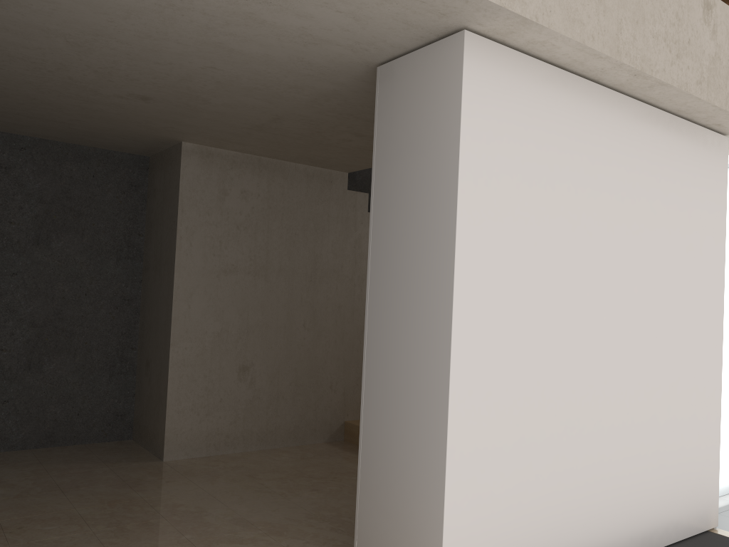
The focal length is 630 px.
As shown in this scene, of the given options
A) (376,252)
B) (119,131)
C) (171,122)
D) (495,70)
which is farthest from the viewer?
(119,131)

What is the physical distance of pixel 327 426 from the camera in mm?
5780

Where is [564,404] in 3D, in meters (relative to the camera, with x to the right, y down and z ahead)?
(0.96, 0.63, 3.03)

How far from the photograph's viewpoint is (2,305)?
4.94 metres

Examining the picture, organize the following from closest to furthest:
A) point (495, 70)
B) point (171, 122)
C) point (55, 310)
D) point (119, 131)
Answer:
point (495, 70) → point (171, 122) → point (119, 131) → point (55, 310)

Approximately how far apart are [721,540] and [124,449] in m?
4.34

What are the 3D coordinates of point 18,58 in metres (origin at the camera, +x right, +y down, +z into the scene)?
(-1.79, -1.12, 3.28)

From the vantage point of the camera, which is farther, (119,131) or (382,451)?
(119,131)

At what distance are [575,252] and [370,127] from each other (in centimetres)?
180

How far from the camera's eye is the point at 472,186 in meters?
2.66

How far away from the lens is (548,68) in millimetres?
2964

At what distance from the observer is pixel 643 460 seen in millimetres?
3453

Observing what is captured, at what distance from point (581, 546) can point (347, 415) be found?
10.0 feet

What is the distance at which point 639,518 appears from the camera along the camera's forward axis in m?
3.43

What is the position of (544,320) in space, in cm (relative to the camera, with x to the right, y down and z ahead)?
(84, 22, 295)

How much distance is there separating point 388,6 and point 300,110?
1547 millimetres

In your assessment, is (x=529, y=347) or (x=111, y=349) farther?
(x=111, y=349)

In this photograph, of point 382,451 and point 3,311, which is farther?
point 3,311

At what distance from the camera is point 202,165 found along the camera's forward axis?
5073 mm

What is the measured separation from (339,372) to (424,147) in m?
3.44

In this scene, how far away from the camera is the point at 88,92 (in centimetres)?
382

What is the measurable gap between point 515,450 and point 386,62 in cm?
193

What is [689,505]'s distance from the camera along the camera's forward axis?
3.75 meters
